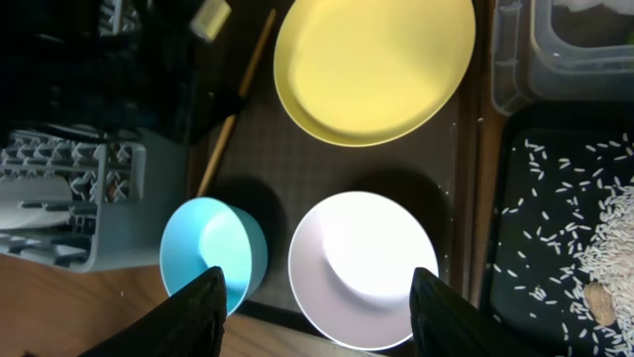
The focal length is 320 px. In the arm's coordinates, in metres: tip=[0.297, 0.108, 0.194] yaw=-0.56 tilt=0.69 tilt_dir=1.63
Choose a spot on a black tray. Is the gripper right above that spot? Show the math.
Black tray: at (560, 125)
Where the gripper would land: (414, 243)
Offset right in the image ≈ 0.108 m
Offset up in the image ≈ 0.090 m
Image right, in the arm's axes = (cos(yaw), sin(yaw)) = (cos(-0.56), sin(-0.56)) = (0.847, -0.531)
Image up, in the arm's axes = (-sin(yaw), cos(yaw)) = (0.531, 0.847)
Move = offset right × image right + offset up × image up = 0.108 × (0.847, -0.531) + 0.090 × (0.531, 0.847) = (0.139, 0.019) m
Target = tip + move = (0.297, 0.108) + (0.139, 0.019) = (0.436, 0.127) m
Length of the move = √(0.139² + 0.019²) = 0.140 m
Lined up (within 0.02 m)? 0.140 ≥ 0.02, so no
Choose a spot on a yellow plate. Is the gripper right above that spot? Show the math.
Yellow plate: at (372, 55)
Where the gripper would land: (414, 243)
Offset right in the image ≈ -0.033 m
Offset up in the image ≈ 0.174 m
Image right, in the arm's axes = (cos(yaw), sin(yaw)) = (cos(-0.56), sin(-0.56)) = (0.847, -0.531)
Image up, in the arm's axes = (-sin(yaw), cos(yaw)) = (0.531, 0.847)
Move = offset right × image right + offset up × image up = -0.033 × (0.847, -0.531) + 0.174 × (0.531, 0.847) = (0.064, 0.165) m
Target = tip + move = (0.297, 0.108) + (0.064, 0.165) = (0.361, 0.273) m
Length of the move = √(0.064² + 0.165²) = 0.177 m
Lined up (within 0.02 m)? 0.177 ≥ 0.02, so no
